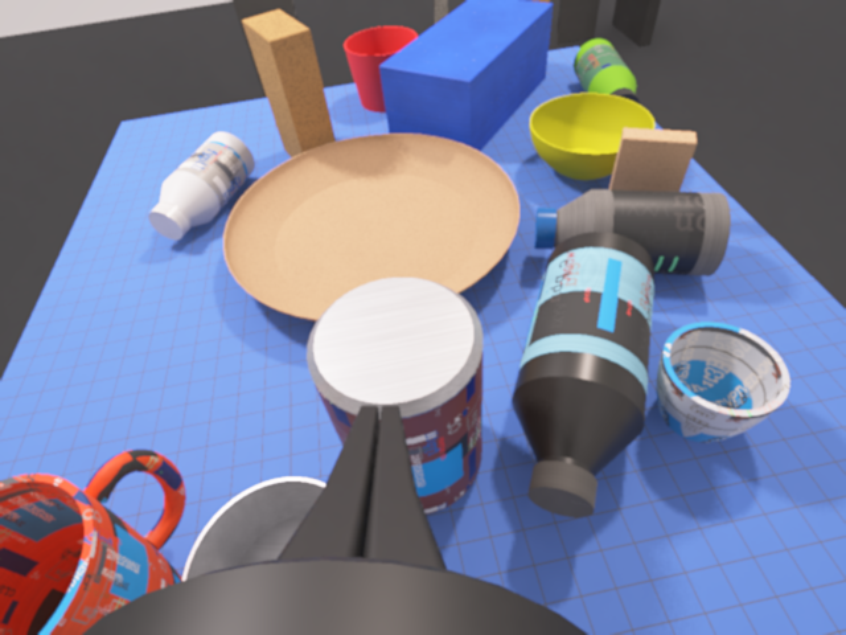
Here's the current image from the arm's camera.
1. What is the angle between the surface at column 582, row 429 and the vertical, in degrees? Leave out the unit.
56
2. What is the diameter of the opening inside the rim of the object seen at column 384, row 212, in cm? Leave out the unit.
23.2
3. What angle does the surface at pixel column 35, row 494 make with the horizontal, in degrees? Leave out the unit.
89
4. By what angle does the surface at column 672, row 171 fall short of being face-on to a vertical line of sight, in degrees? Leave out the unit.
90
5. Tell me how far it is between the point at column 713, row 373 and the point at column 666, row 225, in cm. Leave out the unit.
9.9
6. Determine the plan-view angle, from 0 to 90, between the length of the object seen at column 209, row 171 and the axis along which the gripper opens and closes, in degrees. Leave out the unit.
73
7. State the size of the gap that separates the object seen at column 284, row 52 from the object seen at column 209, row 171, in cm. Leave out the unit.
3.8
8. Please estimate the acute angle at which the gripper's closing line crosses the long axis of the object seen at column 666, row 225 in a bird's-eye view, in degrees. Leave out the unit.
10
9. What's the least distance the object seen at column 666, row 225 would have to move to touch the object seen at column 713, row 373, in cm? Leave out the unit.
7.0
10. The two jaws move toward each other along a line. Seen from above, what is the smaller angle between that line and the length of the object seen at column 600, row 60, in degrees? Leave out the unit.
89
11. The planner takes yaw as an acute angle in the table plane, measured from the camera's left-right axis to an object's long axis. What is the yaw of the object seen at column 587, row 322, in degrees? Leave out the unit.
71
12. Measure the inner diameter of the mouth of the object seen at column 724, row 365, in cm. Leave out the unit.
5.2
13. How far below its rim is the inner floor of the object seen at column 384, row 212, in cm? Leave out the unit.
2.3
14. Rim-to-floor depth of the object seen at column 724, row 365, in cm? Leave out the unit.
4.4
